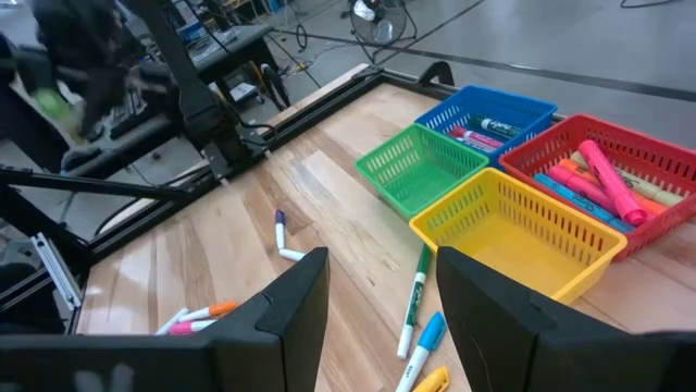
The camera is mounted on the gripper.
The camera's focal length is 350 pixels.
The green marker near <424, 262>, left of the hand or right of it?
Answer: Right
How far does the hand need to go straight ahead to be even with the green marker near <424, 262>?
Answer: Approximately 23.9 centimetres
Is the target, the blue marker near <542, 180>, left or right of where the fingers are?
Answer: Right
How much should the hand move up or down, in its own frame, to line up with the green marker near <424, 262>?
Answer: Down: 14.5 centimetres
